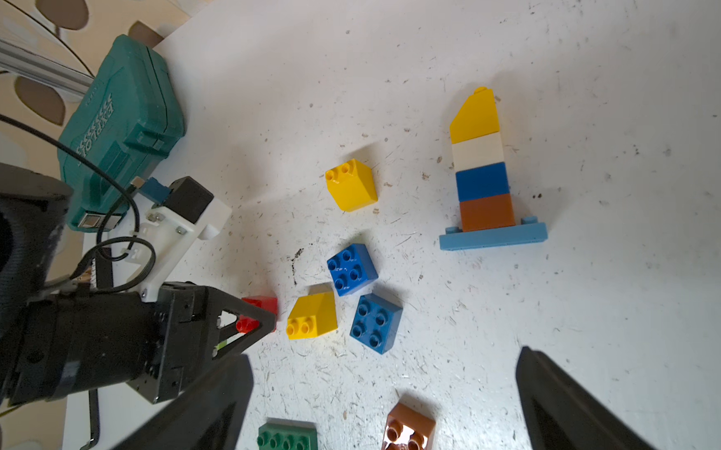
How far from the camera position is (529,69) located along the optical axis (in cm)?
19.9

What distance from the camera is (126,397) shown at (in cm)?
42.2

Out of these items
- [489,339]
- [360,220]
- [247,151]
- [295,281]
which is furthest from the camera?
[247,151]

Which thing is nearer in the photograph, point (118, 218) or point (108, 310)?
point (108, 310)

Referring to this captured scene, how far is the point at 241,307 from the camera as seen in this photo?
249mm

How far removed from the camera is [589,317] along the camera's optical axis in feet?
0.55

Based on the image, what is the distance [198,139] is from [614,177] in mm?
465

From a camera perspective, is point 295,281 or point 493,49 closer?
point 493,49

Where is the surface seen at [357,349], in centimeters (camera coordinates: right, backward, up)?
(-0.2, -24.7, -10.1)

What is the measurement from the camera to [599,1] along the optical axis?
0.593 feet

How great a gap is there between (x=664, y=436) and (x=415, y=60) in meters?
0.30

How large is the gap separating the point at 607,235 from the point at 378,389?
7.78 inches

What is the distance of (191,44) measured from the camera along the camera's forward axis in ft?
1.46

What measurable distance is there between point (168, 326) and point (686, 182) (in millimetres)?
346

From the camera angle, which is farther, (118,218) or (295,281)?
(118,218)

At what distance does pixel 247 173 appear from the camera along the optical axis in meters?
0.34

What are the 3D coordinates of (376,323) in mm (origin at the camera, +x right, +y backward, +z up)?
(13, -216, -70)

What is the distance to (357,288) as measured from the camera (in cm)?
23.9

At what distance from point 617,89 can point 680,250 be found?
0.335 ft

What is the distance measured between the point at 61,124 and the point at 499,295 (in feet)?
2.75

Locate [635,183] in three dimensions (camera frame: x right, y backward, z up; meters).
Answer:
(0.173, -0.162, 0.024)

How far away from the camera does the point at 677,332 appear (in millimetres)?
147

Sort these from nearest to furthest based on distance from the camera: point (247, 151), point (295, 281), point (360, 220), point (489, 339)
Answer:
point (489, 339)
point (360, 220)
point (295, 281)
point (247, 151)
